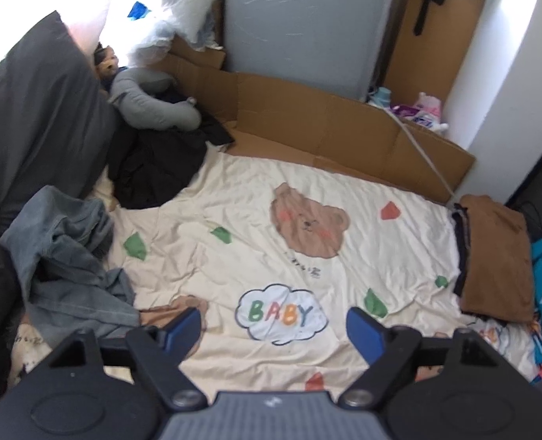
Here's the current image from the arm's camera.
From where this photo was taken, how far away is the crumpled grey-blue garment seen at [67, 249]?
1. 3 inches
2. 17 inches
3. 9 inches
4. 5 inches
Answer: 2
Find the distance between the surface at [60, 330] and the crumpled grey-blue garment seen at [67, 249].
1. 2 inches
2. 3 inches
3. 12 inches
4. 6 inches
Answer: 4
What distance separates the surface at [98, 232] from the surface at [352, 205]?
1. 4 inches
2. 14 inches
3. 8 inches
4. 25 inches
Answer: 4
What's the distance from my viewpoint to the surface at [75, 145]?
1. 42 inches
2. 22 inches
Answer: 2
